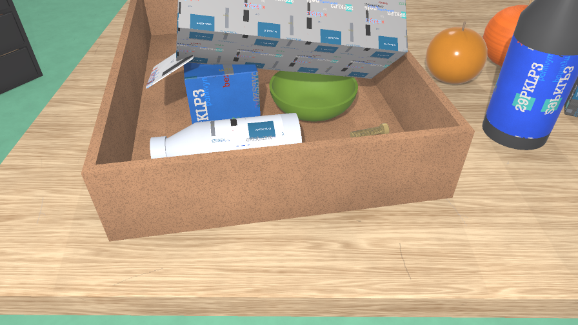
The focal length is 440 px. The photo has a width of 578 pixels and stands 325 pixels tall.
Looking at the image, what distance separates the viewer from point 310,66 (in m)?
0.455

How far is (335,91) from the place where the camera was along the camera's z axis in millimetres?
514

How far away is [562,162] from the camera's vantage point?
43.6 centimetres

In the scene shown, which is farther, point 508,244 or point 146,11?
point 146,11

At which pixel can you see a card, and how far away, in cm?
(166,68), 43.9 cm

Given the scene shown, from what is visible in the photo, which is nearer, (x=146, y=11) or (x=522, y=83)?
(x=522, y=83)

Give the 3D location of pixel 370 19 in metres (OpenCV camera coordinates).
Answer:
(0.076, -0.134, 0.413)

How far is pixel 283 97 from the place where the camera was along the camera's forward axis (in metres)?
0.505

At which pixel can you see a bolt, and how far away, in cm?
[371,131], 45.7 cm

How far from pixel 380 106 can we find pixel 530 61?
0.522 feet

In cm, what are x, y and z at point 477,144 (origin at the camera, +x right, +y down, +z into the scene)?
(19.5, -1.8, 45.8)

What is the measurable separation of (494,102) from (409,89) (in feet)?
0.293

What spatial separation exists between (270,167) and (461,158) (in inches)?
6.35

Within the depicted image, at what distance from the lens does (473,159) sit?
0.440m

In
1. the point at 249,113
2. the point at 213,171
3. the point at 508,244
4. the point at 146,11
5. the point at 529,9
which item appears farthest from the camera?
the point at 146,11

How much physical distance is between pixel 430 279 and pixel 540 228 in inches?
4.57

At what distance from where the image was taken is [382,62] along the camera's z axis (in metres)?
0.445

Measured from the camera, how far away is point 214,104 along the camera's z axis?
45.1 cm

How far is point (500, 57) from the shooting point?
0.553 m

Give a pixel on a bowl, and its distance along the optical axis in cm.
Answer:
[313, 94], 52.1 cm
